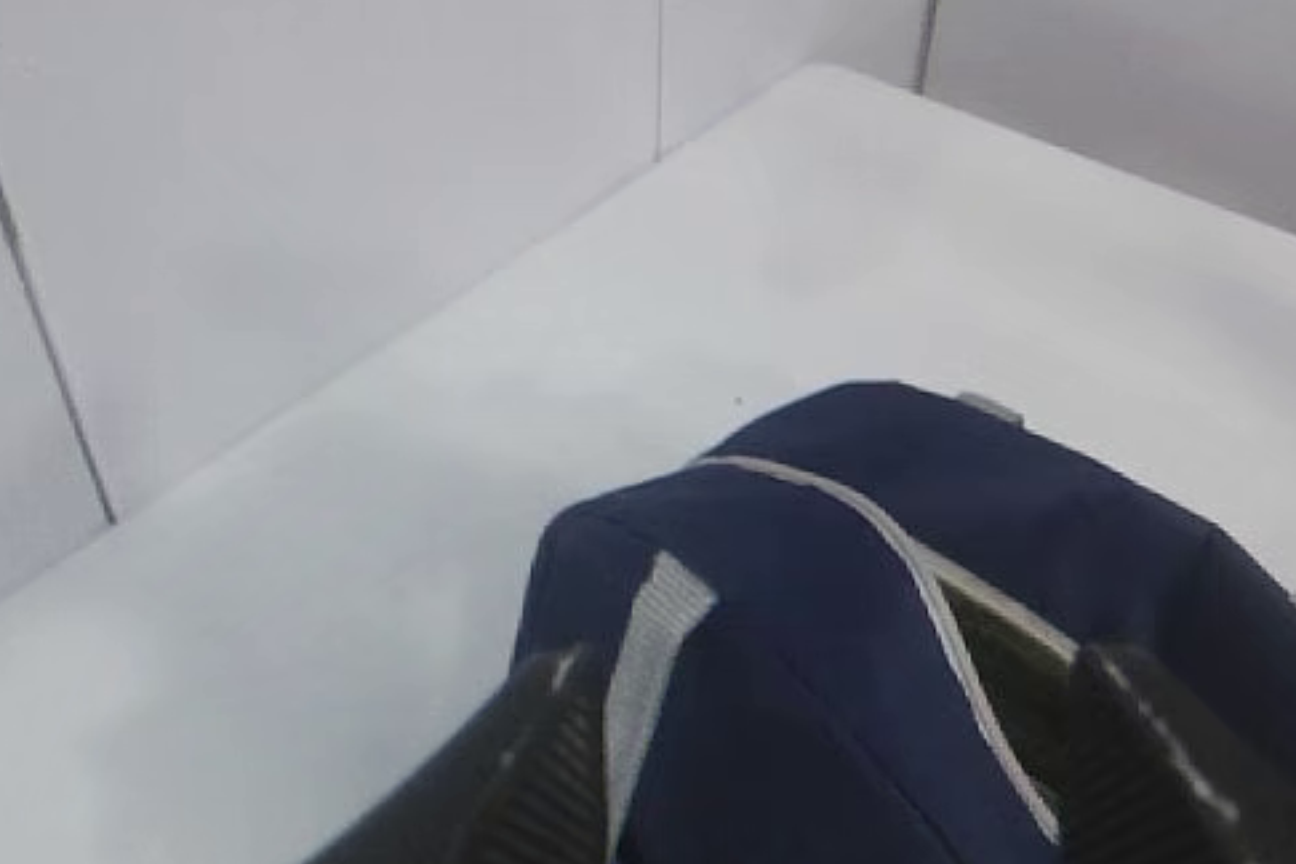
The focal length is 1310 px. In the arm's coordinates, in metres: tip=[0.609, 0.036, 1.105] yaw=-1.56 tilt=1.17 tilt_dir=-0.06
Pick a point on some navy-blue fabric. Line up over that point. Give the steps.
Navy-blue fabric: at (822, 801)
Spot straight below the gripper: below the image
Gap right in the image: about 0.018 m
Gap up in the image: about 0.061 m
Image right, in the arm's axes = (cos(yaw), sin(yaw)) = (cos(-1.56), sin(-1.56)) = (0.011, -1.000)
Image up, in the arm's axes = (-sin(yaw), cos(yaw)) = (1.000, 0.011)
Move = gap right * image right + gap up * image up = 0.018 * (0.011, -1.000) + 0.061 * (1.000, 0.011) = (0.061, -0.017) m
Target = tip + move = (0.609, 0.036) + (0.061, -0.017) = (0.670, 0.019) m
Length of the move = sqrt(0.061^2 + (-0.017)^2) = 0.063 m
Lined up to begin with (within 0.02 m)? 0.063 >= 0.02, so no
